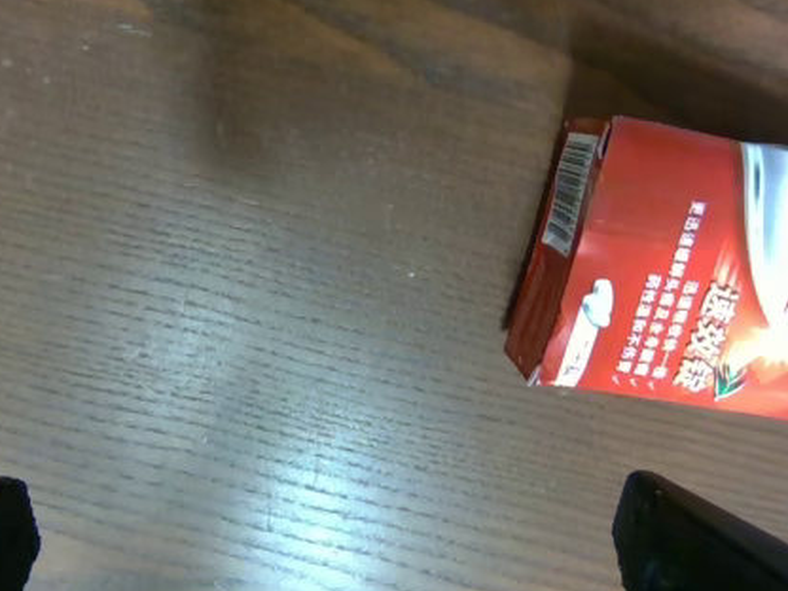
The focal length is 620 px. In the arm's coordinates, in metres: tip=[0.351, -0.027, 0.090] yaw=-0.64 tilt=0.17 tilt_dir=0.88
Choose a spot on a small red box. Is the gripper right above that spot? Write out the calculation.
Small red box: at (718, 258)
Where the gripper would land: (303, 306)
Gap right in the picture ≈ 0.102 m
Gap up in the picture ≈ 0.025 m
Picture right, in the arm's axes = (cos(yaw), sin(yaw)) = (cos(-0.64), sin(-0.64)) = (0.802, -0.597)
Picture up, in the arm's axes = (-sin(yaw), cos(yaw)) = (0.597, 0.802)
Move = gap right * picture right + gap up * picture up = 0.102 * (0.802, -0.597) + 0.025 * (0.597, 0.802) = (0.097, -0.041) m
New position = tip + move = (0.351, -0.027) + (0.097, -0.041) = (0.448, -0.068) m
Distance to move = sqrt(0.097^2 + (-0.041)^2) = 0.105 m
Lined up (within 0.02 m)? 0.105 >= 0.02, so no
